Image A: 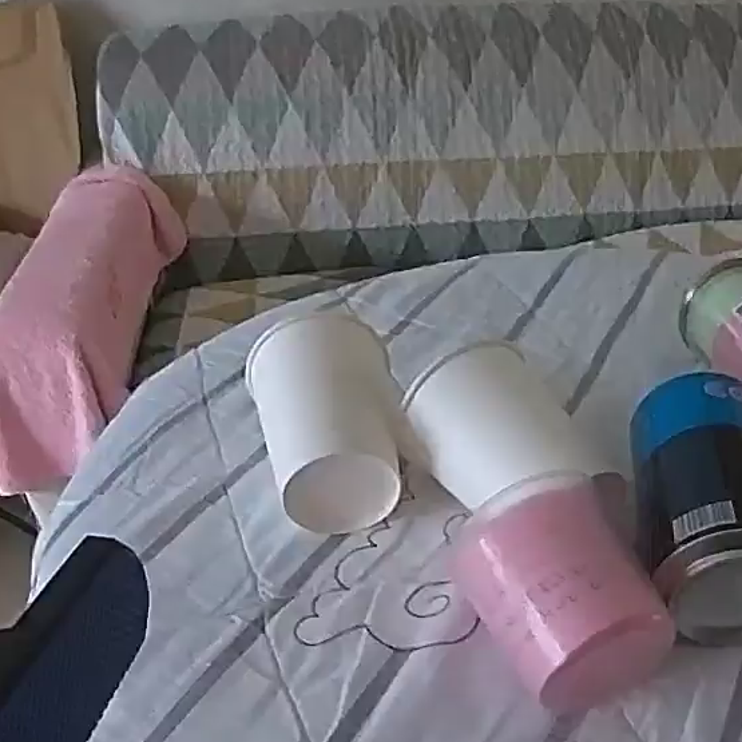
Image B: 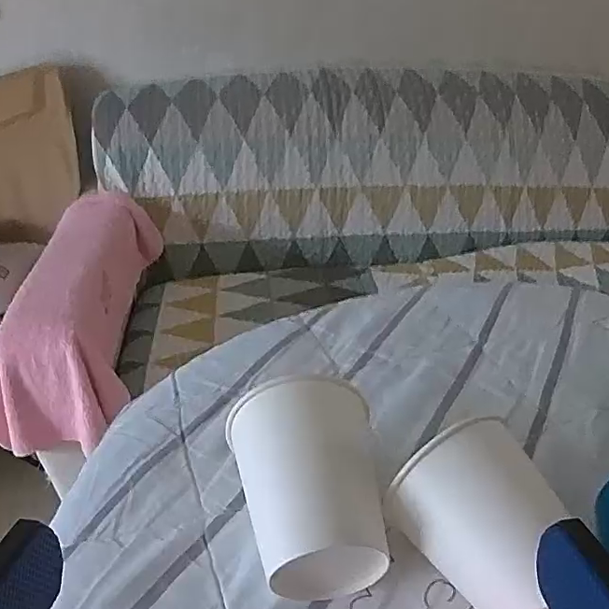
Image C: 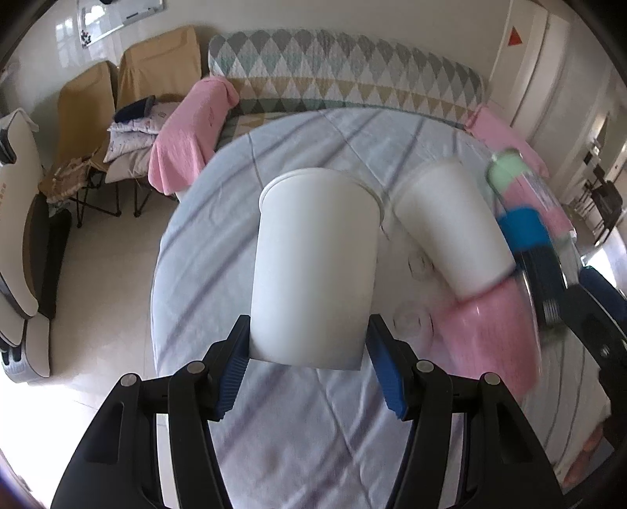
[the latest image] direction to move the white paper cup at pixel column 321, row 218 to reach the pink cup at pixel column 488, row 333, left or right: right
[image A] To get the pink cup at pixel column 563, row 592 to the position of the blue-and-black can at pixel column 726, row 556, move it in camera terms 5.9 cm right, 0.6 cm up and 1.3 cm forward.
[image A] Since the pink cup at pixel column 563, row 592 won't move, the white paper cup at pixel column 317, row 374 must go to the right in the image to meet it.
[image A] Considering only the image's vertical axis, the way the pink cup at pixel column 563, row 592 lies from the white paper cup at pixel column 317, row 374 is down.
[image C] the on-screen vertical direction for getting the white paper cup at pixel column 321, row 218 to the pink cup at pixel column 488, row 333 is down
